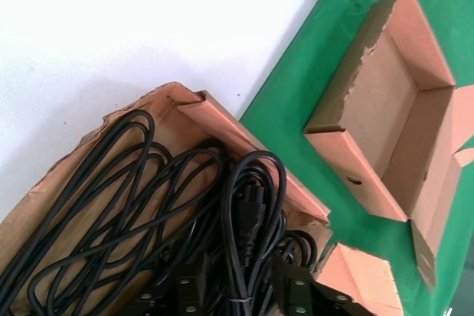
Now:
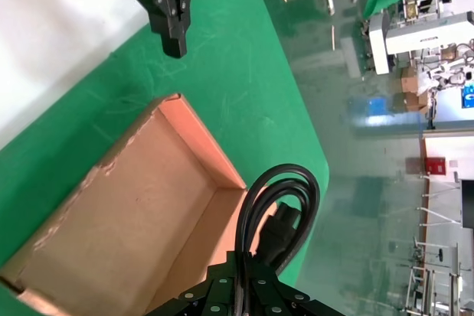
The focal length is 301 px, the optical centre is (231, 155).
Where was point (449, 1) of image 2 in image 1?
out of view
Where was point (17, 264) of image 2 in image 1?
[327, 118]
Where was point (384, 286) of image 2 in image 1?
out of view
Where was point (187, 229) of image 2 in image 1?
[399, 125]
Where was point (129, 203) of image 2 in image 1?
[364, 94]
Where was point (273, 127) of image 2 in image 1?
[458, 37]
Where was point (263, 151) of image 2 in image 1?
[450, 61]
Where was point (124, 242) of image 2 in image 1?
[363, 127]
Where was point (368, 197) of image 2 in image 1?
out of view
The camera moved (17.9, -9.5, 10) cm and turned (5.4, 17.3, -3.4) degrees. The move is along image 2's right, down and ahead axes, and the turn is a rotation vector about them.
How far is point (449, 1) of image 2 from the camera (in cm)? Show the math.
Same point in image 1: out of view, so can't triangulate
Depth by eye: about 518.1 cm
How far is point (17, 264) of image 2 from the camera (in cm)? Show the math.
Same point in image 1: (327, 118)
Lens distortion: small
With the camera's turn undone = (327, 118) rotated by (-5.4, -17.3, 3.4) degrees = (234, 151)
Disparity in x = 234 - 17 = 217 px
Pixels from centre = 234 - 231 = 3 px
Depth = (focal length * move right - pixels from centre * move ahead) / disparity = (301 * 17.9 - 3 * 10) / 217 = (5387.9 - 30) / 217 = 5357.9 / 217 = 24.7 cm
